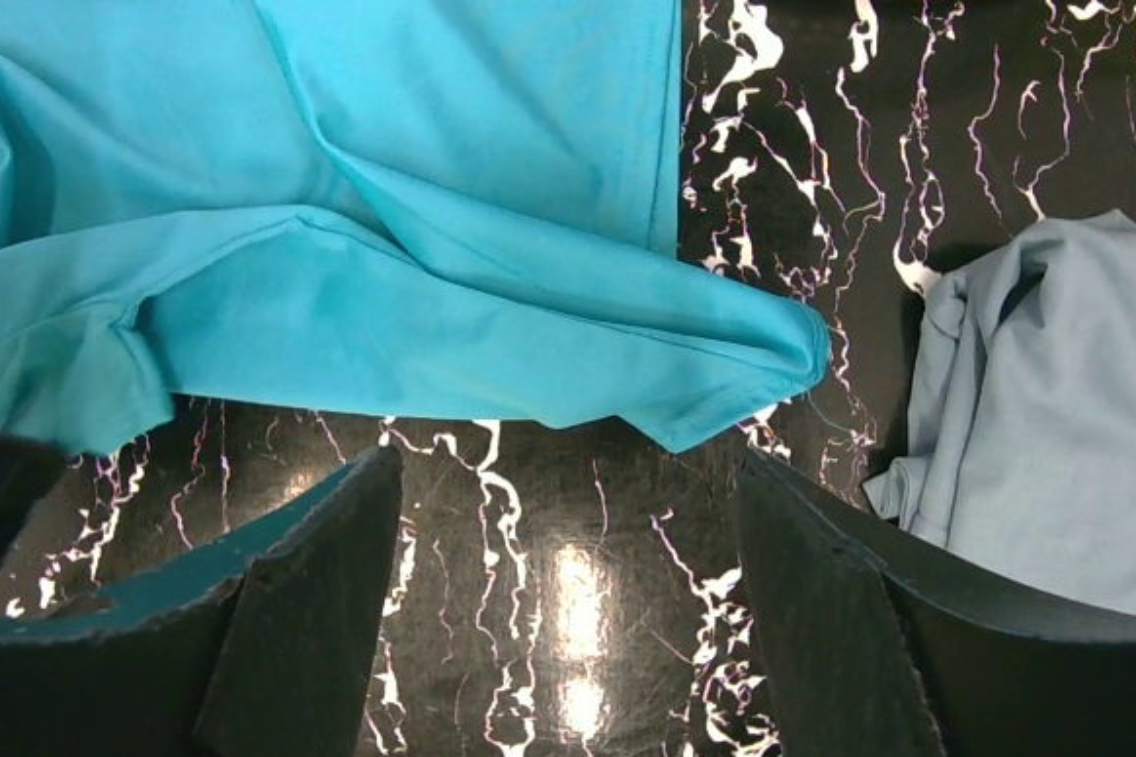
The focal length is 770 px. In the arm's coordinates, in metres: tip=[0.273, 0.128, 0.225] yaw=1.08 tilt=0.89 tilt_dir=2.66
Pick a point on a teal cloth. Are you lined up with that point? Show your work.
Teal cloth: at (365, 57)
Spot straight below the gripper: (573, 417)
Gap right in the picture ≈ -0.088 m
Gap up in the picture ≈ 0.158 m
Picture right, in the arm's axes = (cos(yaw), sin(yaw)) = (cos(1.08), sin(1.08)) = (0.471, 0.882)
Picture up, in the arm's axes = (-sin(yaw), cos(yaw)) = (-0.882, 0.471)
Move = gap right · picture right + gap up · picture up = -0.088 · (0.471, 0.882) + 0.158 · (-0.882, 0.471) = (-0.181, -0.003) m
Target = tip + move = (0.273, 0.128) + (-0.181, -0.003) = (0.092, 0.125) m
Distance to move = √((-0.181)² + (-0.003)²) = 0.181 m
Lined up (within 0.02 m)? 0.181 ≥ 0.02, so no
